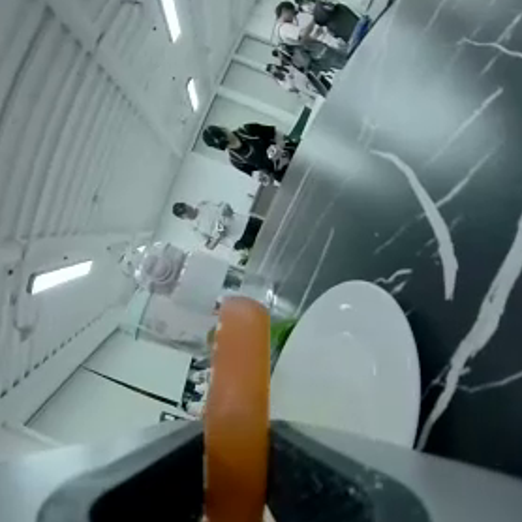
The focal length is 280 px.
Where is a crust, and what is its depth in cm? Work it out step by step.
Pixel: (237, 406)
Endpoints: (203, 421), (269, 421)
Apparent size = 269 - 203 = 66 px
Actual size ~ 2.3 cm
Depth = focal length * actual size / apparent size = 280 * 2.3 / 66 = 9.8 cm
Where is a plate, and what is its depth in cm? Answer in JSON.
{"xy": [361, 361], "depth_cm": 14.1}
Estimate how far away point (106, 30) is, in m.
2.010
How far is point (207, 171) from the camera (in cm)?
507.3
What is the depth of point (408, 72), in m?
0.190
